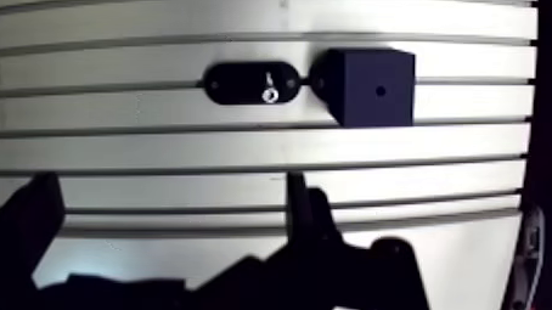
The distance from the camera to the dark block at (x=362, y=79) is 0.445 meters.
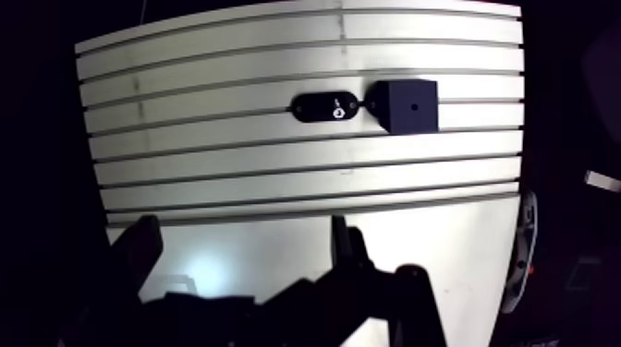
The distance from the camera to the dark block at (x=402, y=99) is 0.477 meters.
